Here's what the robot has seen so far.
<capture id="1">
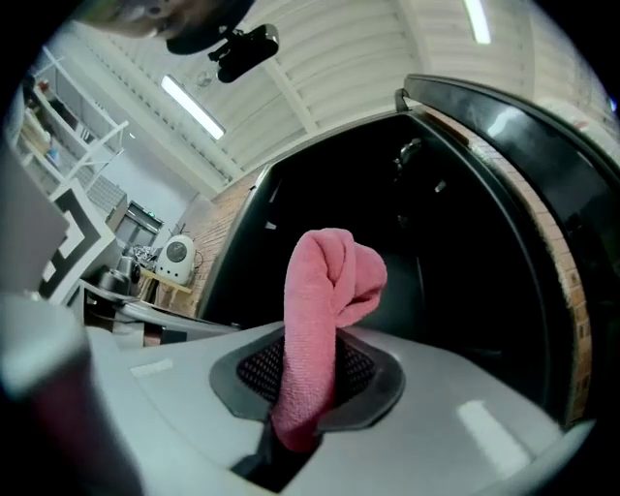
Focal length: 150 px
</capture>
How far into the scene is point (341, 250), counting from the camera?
The depth is 10.2cm.

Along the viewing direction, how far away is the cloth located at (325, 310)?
It's roughly 8.2cm from the lens.

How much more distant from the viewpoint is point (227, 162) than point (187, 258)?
It's 116.3cm farther away.

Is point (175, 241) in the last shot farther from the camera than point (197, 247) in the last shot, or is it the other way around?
The farther one is point (197, 247) in the last shot.

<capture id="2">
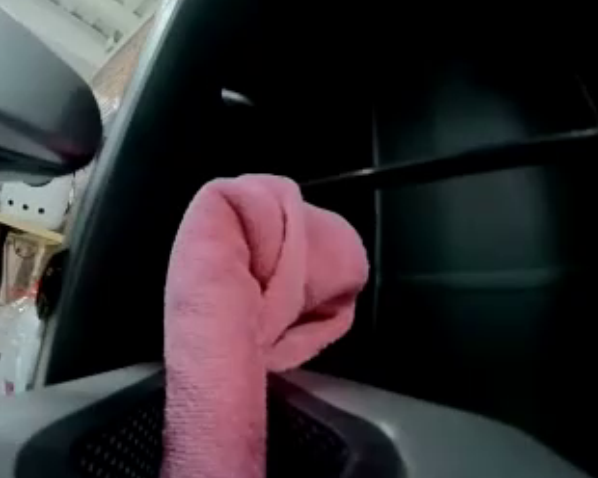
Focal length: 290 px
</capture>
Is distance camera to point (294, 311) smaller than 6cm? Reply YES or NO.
NO

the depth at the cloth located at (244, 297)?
The cloth located at (244, 297) sits about 9.2cm away.

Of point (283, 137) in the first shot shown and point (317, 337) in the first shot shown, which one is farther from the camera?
Point (283, 137) in the first shot shown is more distant.

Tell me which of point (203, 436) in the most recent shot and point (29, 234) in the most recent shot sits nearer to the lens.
The nearer one is point (203, 436) in the most recent shot.

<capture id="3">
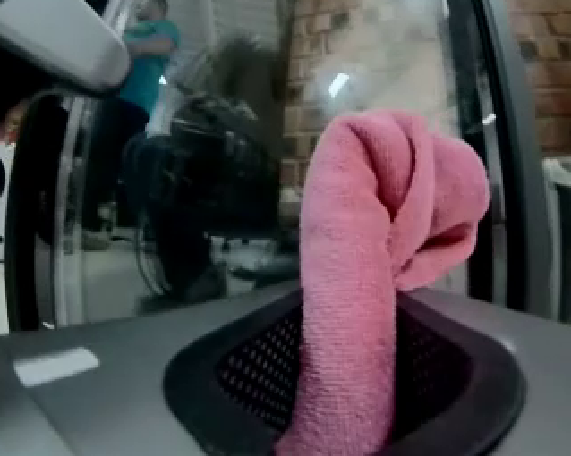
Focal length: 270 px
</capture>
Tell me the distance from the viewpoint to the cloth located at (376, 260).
Close to 8.8cm.

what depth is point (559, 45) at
Roughly 27.5cm.

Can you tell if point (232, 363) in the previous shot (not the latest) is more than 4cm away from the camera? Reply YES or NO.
YES

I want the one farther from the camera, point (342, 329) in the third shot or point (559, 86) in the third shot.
Point (559, 86) in the third shot is farther.

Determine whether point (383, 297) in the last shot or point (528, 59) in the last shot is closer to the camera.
Pretty sure it's point (383, 297) in the last shot.

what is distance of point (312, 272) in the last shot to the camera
9.4cm or so.

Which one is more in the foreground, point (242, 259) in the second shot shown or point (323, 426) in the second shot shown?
Point (323, 426) in the second shot shown.

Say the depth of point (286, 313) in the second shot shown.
About 10.2cm.

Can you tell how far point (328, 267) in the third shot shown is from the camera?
Roughly 9.0cm from the viewpoint.

